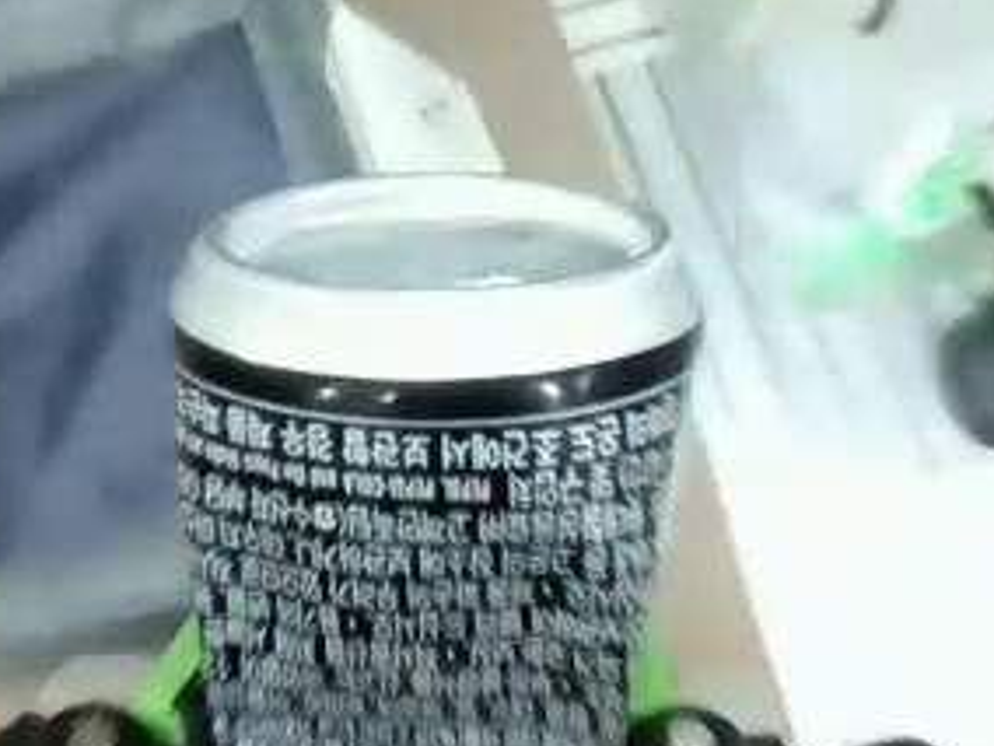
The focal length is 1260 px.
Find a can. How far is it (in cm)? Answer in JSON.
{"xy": [432, 365], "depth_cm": 9.0}
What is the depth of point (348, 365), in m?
0.091
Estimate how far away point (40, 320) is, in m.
0.472
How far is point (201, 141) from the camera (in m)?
0.493
